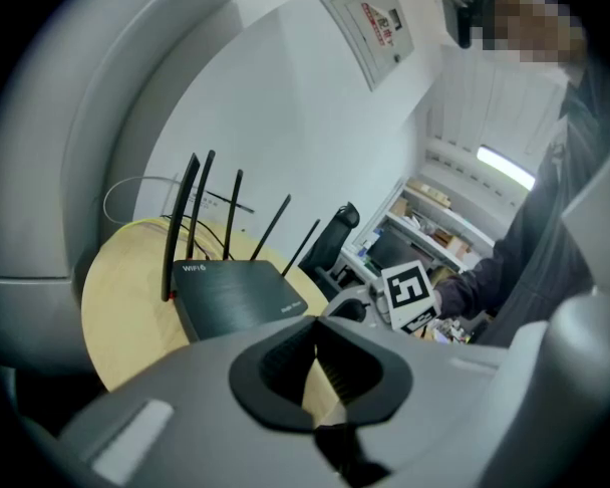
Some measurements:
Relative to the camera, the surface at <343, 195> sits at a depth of 0.87 m.
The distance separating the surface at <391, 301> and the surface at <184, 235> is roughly 0.46 m.
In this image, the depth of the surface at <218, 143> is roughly 0.38 m.
